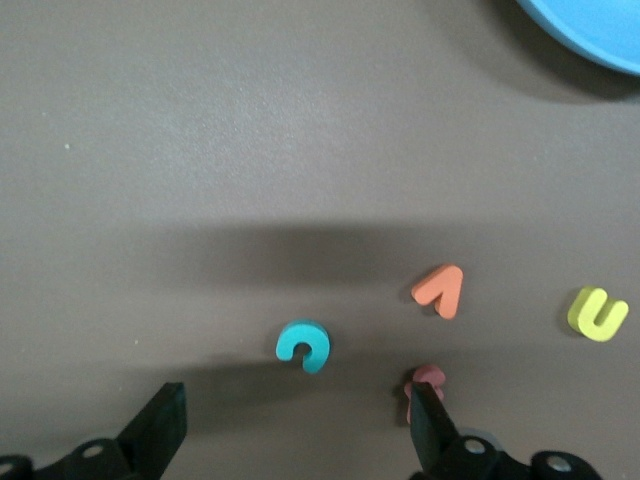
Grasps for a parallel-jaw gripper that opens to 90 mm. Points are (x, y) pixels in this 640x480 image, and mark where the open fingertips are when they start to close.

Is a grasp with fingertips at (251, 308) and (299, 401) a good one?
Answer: No

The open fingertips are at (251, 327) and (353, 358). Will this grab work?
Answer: Yes

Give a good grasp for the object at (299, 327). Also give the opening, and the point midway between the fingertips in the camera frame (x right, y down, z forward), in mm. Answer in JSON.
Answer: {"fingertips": [[252, 347], [349, 336]], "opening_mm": 47, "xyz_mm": [-10, 47, 187]}

